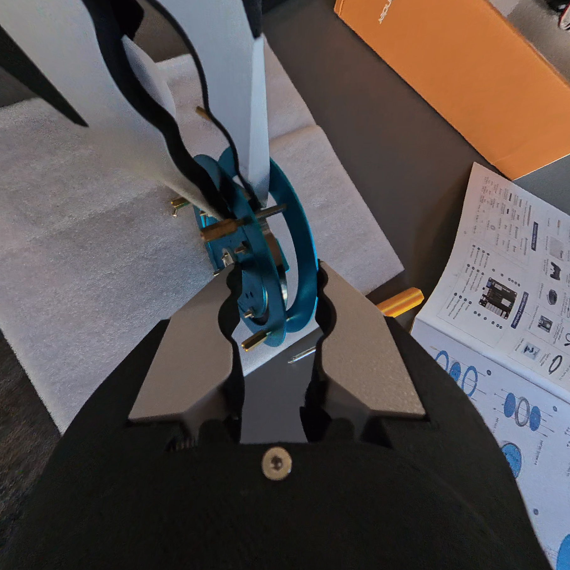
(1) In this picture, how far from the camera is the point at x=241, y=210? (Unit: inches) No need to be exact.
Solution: about 5 in
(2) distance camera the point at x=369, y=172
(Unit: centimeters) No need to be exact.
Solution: about 27 cm
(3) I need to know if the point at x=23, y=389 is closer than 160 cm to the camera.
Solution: yes
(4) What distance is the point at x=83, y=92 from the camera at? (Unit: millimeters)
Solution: about 82 mm
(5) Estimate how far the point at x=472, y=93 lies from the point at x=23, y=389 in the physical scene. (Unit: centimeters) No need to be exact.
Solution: about 119 cm
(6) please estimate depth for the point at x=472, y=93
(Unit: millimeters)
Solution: about 262 mm
